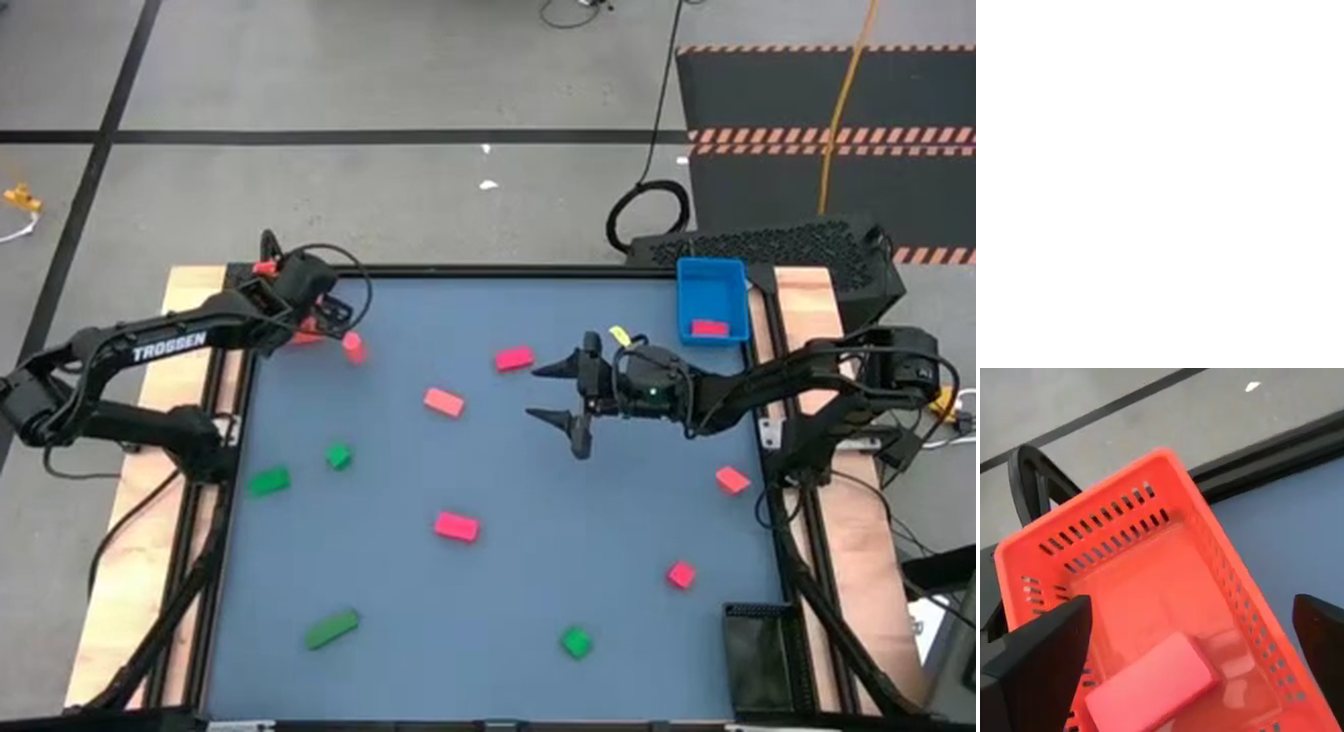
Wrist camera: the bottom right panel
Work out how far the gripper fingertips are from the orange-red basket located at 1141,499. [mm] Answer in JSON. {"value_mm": 99}
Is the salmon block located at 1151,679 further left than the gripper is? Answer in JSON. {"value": true}
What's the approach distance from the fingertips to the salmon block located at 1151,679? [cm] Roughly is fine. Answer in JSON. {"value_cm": 3}
